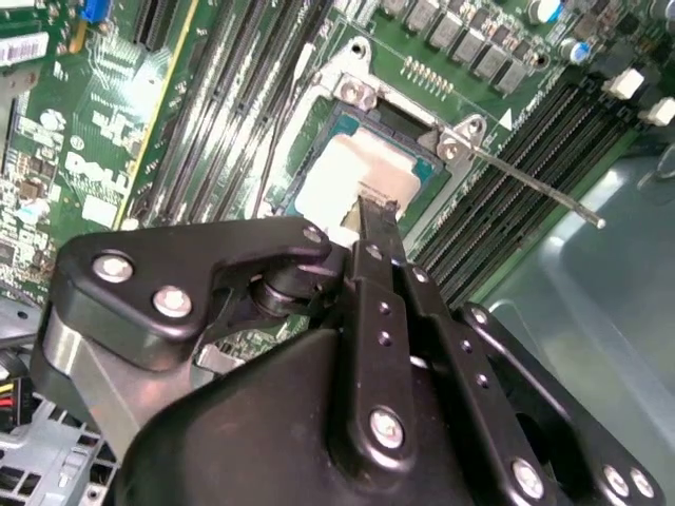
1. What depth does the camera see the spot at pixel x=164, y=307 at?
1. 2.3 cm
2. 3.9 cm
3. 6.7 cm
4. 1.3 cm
3.
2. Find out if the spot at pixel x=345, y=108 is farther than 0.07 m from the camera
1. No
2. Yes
2.
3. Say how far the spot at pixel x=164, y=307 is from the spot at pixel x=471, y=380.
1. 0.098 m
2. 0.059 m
2.
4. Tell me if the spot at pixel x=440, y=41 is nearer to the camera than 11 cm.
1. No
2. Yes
1.
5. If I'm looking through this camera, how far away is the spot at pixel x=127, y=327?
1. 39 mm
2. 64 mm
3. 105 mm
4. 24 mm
2.
